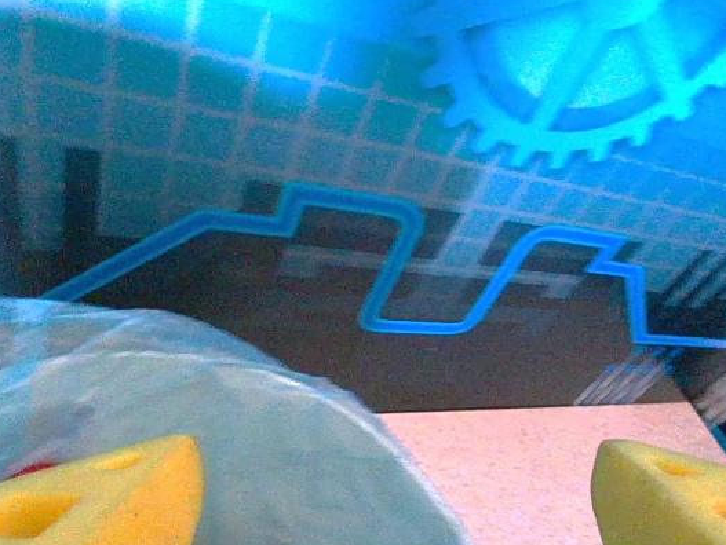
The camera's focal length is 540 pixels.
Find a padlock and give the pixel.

I don't see the padlock anywhere in the frame.

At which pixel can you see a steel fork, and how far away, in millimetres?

No steel fork in view, so I can't say.

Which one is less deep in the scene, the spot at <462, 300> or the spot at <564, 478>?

the spot at <462, 300>

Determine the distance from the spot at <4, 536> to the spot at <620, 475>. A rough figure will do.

Roughly 85 millimetres.

